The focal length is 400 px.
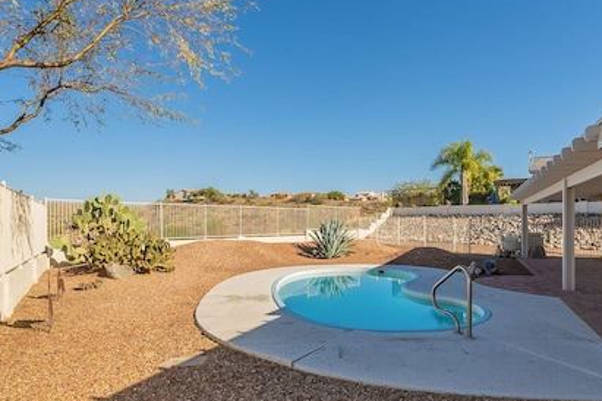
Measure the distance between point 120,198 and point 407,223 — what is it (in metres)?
19.5

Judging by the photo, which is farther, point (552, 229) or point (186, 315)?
point (552, 229)

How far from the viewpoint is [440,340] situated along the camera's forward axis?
4.76 m

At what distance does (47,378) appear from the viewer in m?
4.29

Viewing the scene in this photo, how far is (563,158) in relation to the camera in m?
6.50

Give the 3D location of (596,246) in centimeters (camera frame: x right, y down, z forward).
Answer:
(1367, 213, 1665)

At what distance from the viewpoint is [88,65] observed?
9296mm

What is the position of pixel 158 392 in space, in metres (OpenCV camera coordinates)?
(-1.23, 1.72, 3.74)

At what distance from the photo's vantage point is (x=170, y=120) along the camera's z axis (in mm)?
10184

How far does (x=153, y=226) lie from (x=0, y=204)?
8.84 metres

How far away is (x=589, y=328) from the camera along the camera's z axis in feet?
16.4

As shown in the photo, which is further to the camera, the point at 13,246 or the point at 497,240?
the point at 497,240

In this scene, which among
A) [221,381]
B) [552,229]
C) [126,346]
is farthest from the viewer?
[552,229]

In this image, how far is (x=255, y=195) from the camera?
50.3 meters

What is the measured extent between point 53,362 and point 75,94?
6647 mm

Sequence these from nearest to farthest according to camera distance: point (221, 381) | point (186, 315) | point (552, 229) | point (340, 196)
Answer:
point (221, 381) → point (186, 315) → point (552, 229) → point (340, 196)

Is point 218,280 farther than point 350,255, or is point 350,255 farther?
point 350,255

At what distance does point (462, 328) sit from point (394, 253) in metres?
10.3

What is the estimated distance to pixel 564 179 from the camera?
8.46m

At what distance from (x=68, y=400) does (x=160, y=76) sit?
289 inches

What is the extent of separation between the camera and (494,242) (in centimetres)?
2071

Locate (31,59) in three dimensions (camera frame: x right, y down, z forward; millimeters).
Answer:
(-5069, -2683, 8864)

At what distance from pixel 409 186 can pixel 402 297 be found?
1542 inches
